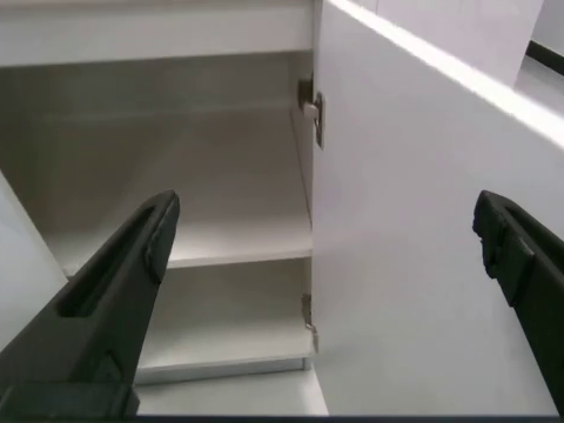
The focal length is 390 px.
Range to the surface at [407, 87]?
225 millimetres
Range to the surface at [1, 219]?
480 millimetres
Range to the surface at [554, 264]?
86 millimetres
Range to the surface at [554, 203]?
135 millimetres
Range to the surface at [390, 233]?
287 millimetres
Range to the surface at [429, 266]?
237 millimetres
